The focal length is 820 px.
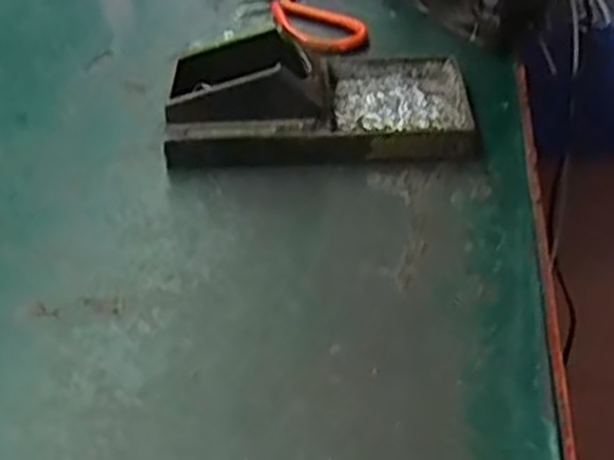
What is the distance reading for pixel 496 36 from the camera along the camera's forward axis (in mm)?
495

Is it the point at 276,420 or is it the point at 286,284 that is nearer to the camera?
the point at 276,420

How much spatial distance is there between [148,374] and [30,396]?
0.150ft

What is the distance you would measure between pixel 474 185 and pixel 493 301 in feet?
0.259

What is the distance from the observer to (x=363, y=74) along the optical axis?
0.477 m

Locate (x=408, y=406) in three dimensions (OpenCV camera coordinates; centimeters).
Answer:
(3.8, 6.7, 30.8)

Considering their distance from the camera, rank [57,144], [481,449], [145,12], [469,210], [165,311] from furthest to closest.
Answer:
[145,12] > [57,144] > [469,210] > [165,311] > [481,449]

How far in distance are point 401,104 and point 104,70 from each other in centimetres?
19.1

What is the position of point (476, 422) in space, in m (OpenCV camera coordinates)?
(0.063, 0.071, 0.304)

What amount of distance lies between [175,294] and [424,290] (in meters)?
0.108

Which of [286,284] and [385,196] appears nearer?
[286,284]

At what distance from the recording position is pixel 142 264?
1.210 ft

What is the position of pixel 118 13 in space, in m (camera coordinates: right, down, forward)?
(-0.133, -0.153, 0.572)

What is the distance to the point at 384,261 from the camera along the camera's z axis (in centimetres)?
36.4

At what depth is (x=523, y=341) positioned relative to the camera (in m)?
0.327

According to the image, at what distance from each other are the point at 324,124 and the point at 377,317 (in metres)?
0.121

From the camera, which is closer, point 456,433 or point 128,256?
point 456,433

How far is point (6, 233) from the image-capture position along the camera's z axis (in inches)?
15.21

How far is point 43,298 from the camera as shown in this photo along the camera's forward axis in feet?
1.159

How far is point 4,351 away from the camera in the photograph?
0.333 metres

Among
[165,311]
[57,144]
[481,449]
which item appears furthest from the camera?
[57,144]

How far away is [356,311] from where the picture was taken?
1.136 ft

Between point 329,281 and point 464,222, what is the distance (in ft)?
0.234
